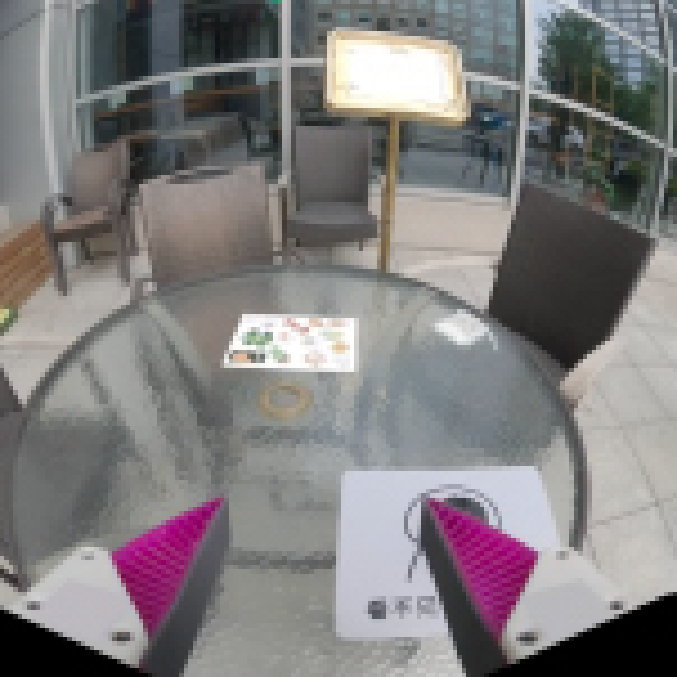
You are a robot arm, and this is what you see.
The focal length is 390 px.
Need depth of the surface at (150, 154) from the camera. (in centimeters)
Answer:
283.1cm.
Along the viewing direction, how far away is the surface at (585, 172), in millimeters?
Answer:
2759mm.
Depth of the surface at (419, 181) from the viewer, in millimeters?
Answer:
2921mm.
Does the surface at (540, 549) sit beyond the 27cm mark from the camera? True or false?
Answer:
True.
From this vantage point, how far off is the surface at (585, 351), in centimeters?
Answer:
107.9cm.
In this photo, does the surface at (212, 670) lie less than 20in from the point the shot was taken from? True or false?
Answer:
True.
